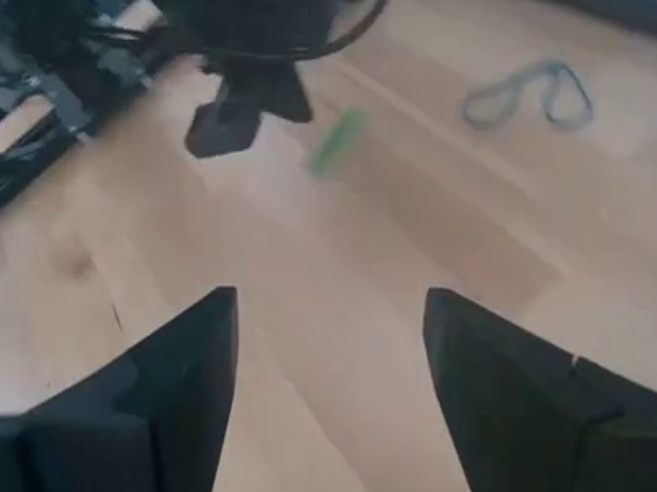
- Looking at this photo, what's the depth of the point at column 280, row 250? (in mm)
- 459 millimetres.
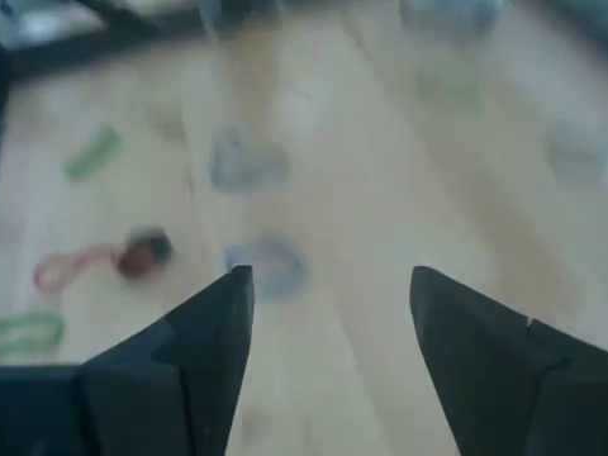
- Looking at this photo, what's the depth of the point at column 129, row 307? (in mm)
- 358 millimetres.
